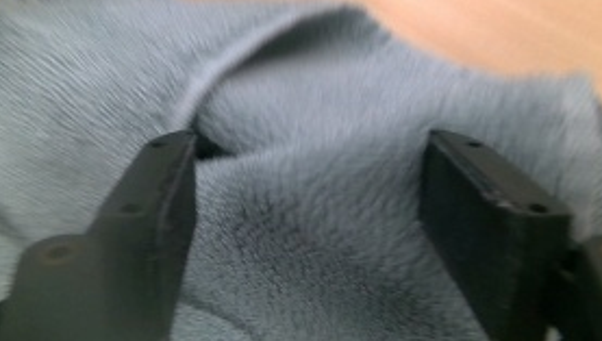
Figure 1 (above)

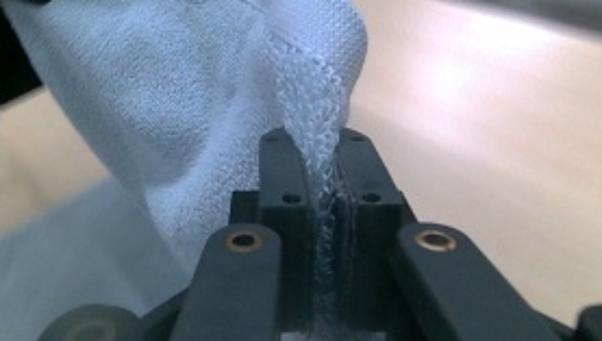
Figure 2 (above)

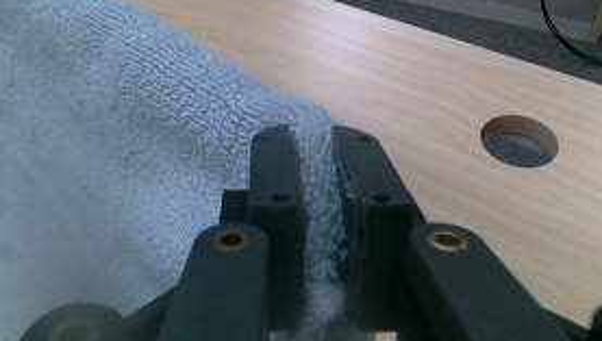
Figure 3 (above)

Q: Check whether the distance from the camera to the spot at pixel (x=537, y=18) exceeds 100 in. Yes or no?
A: No
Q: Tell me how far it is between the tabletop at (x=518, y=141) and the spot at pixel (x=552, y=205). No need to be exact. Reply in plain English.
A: The straight-line distance between the tabletop at (x=518, y=141) and the spot at pixel (x=552, y=205) is 2 in.
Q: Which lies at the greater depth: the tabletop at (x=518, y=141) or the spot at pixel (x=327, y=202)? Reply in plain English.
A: Of the tabletop at (x=518, y=141) and the spot at pixel (x=327, y=202), the one with the larger depth is the tabletop at (x=518, y=141).
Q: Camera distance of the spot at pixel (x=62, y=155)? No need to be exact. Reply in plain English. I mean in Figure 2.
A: The spot at pixel (x=62, y=155) sits 19 in from the camera.
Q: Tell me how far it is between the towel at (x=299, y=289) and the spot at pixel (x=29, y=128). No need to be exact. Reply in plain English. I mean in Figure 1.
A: From the towel at (x=299, y=289) to the spot at pixel (x=29, y=128) it is 5 in.
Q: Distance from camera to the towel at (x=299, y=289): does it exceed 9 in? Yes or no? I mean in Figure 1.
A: No
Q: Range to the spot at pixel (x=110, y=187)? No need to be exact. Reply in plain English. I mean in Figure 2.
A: The picture puts the spot at pixel (x=110, y=187) at a depth of 17 in.
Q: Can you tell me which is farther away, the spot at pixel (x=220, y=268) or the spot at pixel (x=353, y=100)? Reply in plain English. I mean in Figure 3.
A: Of the spot at pixel (x=220, y=268) and the spot at pixel (x=353, y=100), the one sitting further away is the spot at pixel (x=353, y=100).
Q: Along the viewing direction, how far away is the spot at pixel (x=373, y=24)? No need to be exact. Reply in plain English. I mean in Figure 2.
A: Looking through the camera, the spot at pixel (x=373, y=24) is about 23 in away.
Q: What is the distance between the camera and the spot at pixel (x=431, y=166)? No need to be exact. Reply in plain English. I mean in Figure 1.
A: From the lens, the spot at pixel (x=431, y=166) is about 4 in away.
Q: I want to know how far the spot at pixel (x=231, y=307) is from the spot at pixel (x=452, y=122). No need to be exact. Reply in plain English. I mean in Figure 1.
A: Measured in 3D, the distance from the spot at pixel (x=231, y=307) to the spot at pixel (x=452, y=122) is 3 in.
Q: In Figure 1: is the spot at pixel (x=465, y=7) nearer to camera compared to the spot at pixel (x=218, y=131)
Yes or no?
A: No
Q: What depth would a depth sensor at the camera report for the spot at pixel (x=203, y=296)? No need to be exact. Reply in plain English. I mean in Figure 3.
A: The spot at pixel (x=203, y=296) sits 2 in from the camera.
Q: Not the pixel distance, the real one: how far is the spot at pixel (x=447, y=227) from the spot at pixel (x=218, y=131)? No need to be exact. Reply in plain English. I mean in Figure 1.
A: Measured in 3D, the distance from the spot at pixel (x=447, y=227) to the spot at pixel (x=218, y=131) is 3 in.
